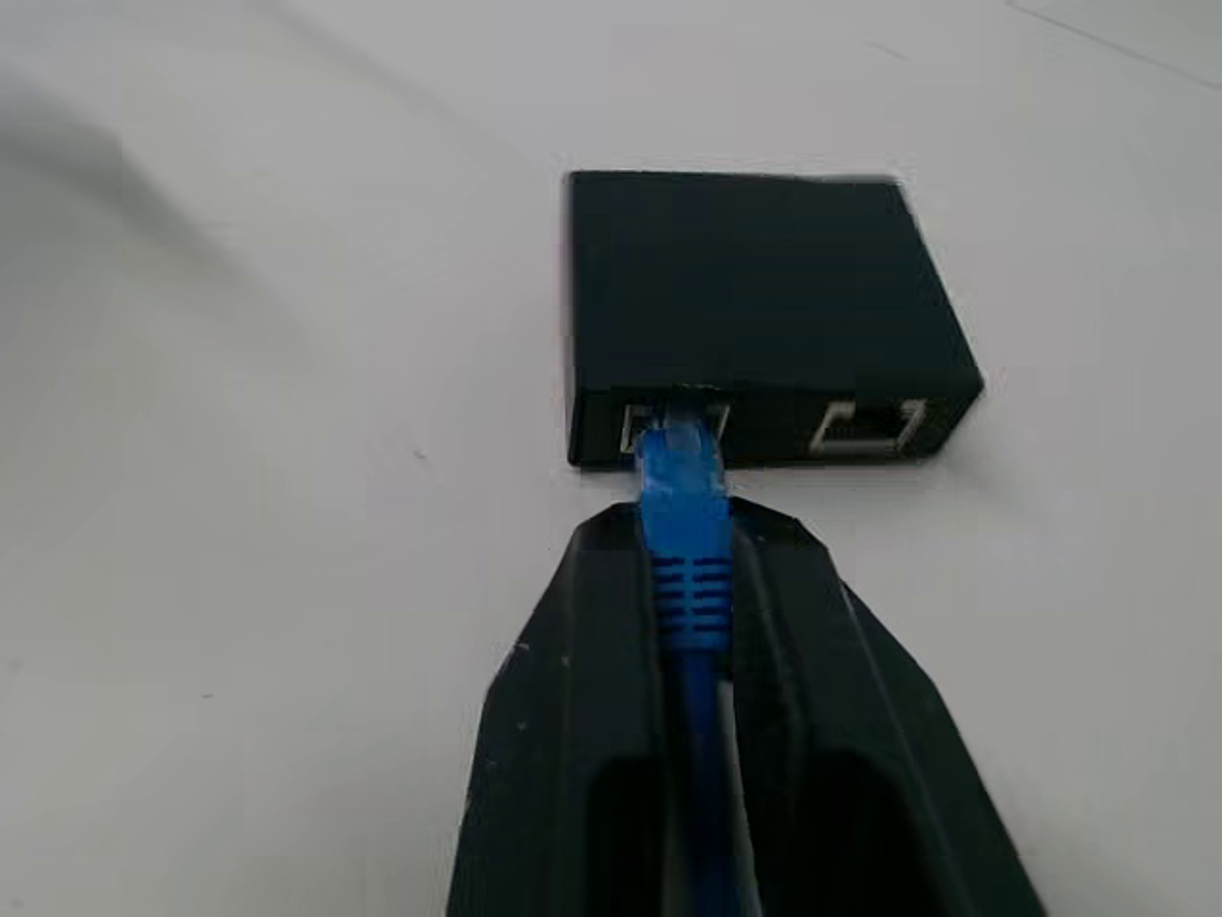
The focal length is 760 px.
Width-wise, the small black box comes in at 0.06 m.
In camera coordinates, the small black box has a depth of 0.11 m.
